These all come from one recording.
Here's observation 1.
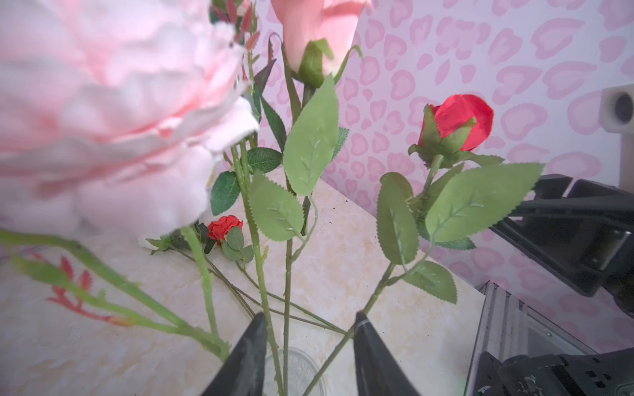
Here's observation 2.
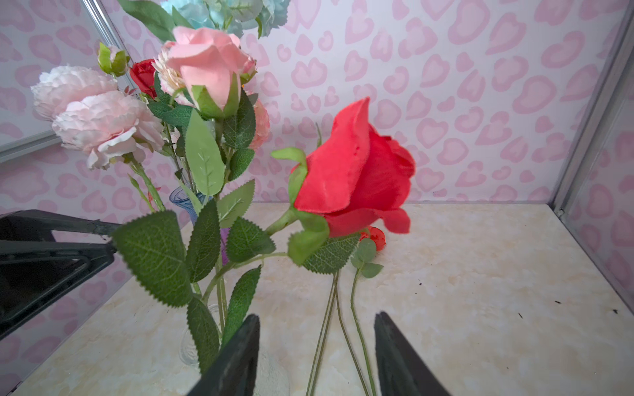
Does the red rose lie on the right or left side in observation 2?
left
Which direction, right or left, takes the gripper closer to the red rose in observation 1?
right
